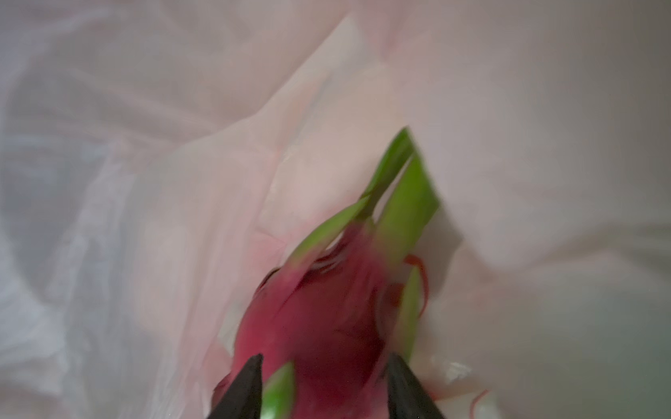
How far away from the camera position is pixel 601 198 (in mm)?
111

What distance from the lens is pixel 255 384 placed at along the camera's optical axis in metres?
0.08

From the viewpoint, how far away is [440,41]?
0.517 feet

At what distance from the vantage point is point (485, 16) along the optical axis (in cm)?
14.4

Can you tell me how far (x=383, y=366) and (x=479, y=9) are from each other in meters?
0.17

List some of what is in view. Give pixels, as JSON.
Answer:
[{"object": "dragon fruit", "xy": [328, 311]}]

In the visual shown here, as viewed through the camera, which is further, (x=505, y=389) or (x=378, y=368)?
(x=505, y=389)

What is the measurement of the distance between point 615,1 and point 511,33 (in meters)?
0.04

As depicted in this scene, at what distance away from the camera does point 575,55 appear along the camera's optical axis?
0.12 meters

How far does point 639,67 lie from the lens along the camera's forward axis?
0.11 metres

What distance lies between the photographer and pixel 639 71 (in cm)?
10.8

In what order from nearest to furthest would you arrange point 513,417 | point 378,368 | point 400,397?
point 400,397
point 378,368
point 513,417

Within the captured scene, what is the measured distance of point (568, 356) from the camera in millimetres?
112

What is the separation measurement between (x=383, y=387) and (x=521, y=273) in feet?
0.26

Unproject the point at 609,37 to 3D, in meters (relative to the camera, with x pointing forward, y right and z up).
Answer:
(0.114, 0.110, 0.064)

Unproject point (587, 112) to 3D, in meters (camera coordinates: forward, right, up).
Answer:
(0.116, 0.103, 0.037)

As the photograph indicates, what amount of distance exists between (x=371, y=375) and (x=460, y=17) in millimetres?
173

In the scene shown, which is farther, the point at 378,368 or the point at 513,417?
the point at 513,417
